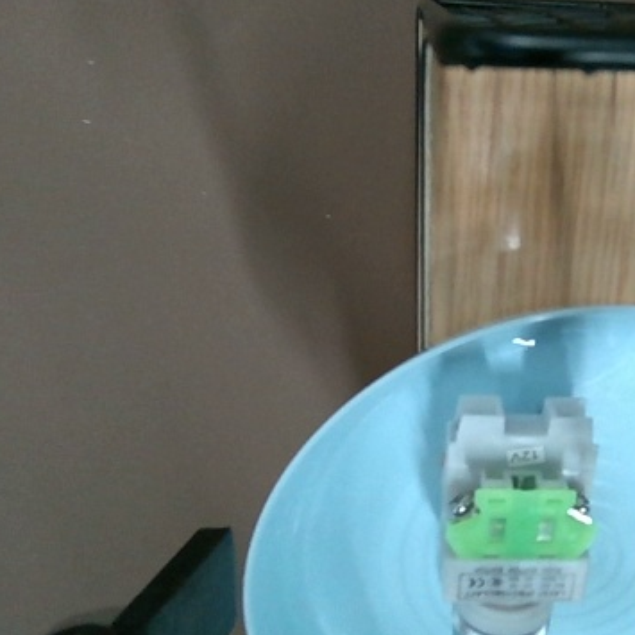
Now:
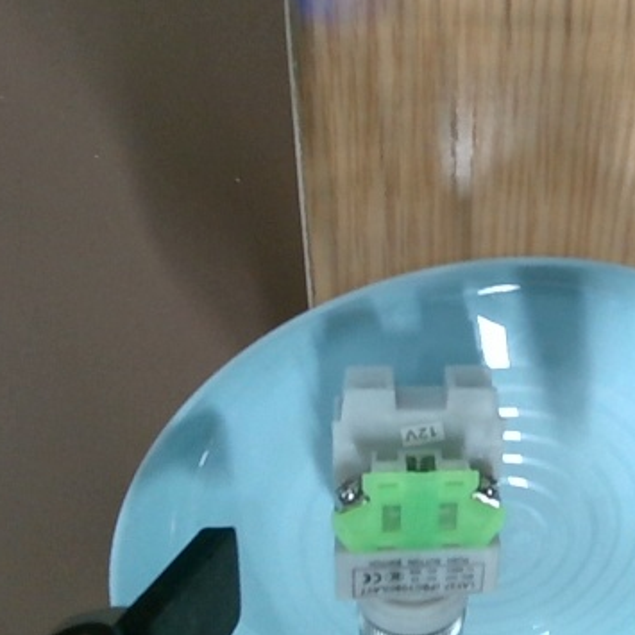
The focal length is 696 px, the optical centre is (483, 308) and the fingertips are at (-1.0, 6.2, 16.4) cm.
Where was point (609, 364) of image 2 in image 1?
out of view
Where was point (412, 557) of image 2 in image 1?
[512, 565]
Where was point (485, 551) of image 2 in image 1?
[576, 563]
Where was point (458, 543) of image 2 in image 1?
[553, 554]
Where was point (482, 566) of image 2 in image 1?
[572, 576]
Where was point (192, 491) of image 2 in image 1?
[314, 501]
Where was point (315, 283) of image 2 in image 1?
[433, 320]
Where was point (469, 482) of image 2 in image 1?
[567, 500]
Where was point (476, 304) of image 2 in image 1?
[573, 344]
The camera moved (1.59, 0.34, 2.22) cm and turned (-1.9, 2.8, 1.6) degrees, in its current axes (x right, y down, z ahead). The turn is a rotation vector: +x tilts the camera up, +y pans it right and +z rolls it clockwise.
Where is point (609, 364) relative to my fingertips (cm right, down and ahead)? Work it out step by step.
In image 1: out of view, so can't triangulate
Depth ≈ 16.8 cm
Right of the camera = (x - centre x) · depth / focal length = (609 - 483) · 16.8 / 696 = 3.0 cm
Down from the camera = (y - centre y) · depth / focal length = (364 - 308) · 16.8 / 696 = 1.4 cm
From the fingertips = (right, down, depth) - fingertips = (3.0, 1.4, 16.8) - (-1.0, 6.2, 16.4) = (4.0, -4.8, 0.4) cm
Is that point where the fingertips would close? no
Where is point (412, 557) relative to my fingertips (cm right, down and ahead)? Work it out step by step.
In image 1: (512, 565)
Lens distortion: small
With the camera's turn undone = (512, 565) rotated by (1.9, -2.8, -1.6) degrees = (485, 538)
Shift in x = 485 - 412 = 73 px
Pixels from centre = 485 - 483 = 2 px
Depth = (focal length · move right - pixels from centre · move ahead) / shift = (696 · 1.59 - 2 · 2.22) / 73 = (1106.64 - 4.44) / 73 = 1102.2 / 73 = 15.1 cm
Right of the camera = (x - centre x) · depth / focal length = (412 - 483) · 15.1 / 696 = -1.5 cm
Down from the camera = (y - centre y) · depth / focal length = (557 - 308) · 15.1 / 696 = 5.4 cm
From the fingertips = (right, down, depth) - fingertips = (-1.5, 5.4, 15.1) - (-1.0, 6.2, 16.4) = (-0.5, -0.8, -1.3) cm
Is that point where the fingertips would close? yes
